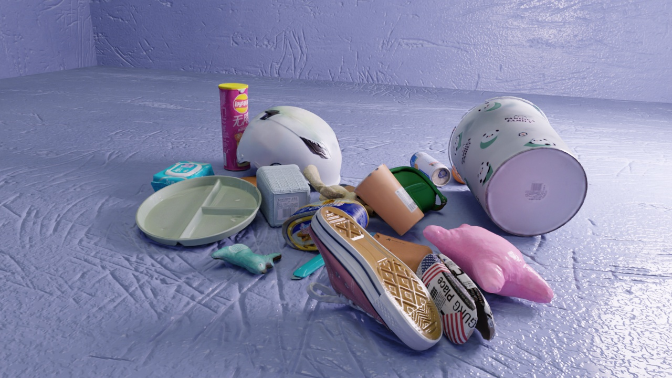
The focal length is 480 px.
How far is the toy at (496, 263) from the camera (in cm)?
73.9
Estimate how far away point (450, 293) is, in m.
0.617
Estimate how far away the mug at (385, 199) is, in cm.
89.4
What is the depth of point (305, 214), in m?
0.790
